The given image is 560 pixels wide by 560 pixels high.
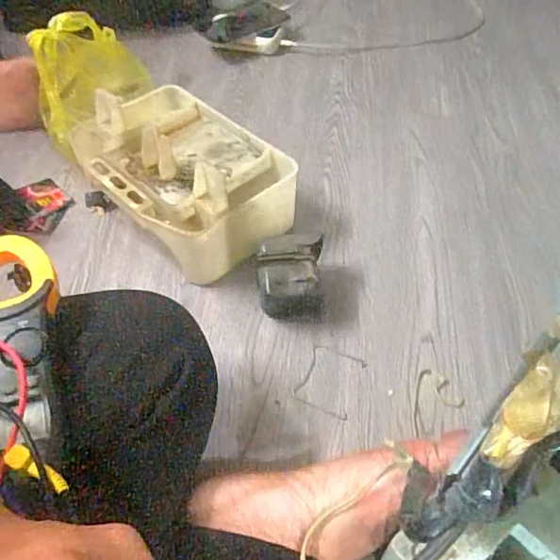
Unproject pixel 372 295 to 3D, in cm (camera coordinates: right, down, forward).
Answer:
(10.0, 1.7, 56.8)

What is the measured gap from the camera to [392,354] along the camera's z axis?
52.8cm

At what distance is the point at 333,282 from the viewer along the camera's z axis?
575 millimetres

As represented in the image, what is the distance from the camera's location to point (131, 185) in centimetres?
55.9

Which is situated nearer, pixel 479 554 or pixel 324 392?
pixel 479 554

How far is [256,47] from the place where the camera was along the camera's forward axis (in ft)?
2.898

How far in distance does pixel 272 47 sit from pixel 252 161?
380 mm

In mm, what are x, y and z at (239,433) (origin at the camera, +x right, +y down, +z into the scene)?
(-35, 134, 463)

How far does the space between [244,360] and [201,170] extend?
19.6cm

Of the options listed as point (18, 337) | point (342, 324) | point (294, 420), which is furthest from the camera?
point (342, 324)

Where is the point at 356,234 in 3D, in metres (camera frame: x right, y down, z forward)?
(0.090, -0.053, 0.616)

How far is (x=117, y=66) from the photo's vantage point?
683 millimetres

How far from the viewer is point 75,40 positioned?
2.106 feet

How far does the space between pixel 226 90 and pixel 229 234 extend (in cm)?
37.6

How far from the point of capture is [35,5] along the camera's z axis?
916mm

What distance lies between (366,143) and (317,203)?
0.161 meters

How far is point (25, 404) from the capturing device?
309mm

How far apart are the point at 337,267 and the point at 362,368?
4.85 inches

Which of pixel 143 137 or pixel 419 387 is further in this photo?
pixel 143 137

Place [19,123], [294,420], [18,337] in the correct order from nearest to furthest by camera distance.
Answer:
[18,337], [294,420], [19,123]

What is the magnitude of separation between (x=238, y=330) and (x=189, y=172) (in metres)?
0.189

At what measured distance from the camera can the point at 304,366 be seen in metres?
0.515
